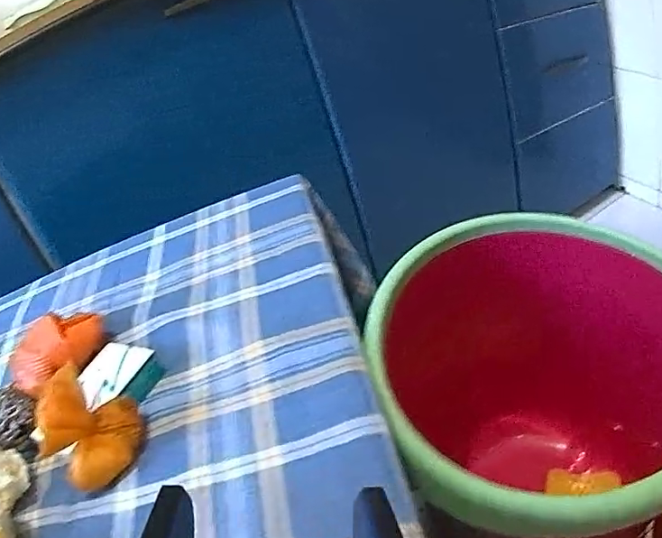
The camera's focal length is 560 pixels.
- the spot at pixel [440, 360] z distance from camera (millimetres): 446
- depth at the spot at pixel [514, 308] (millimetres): 445
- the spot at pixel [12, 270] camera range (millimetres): 673
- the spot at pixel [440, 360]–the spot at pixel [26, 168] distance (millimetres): 558
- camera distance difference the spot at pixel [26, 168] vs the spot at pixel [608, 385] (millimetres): 190
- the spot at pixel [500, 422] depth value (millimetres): 521
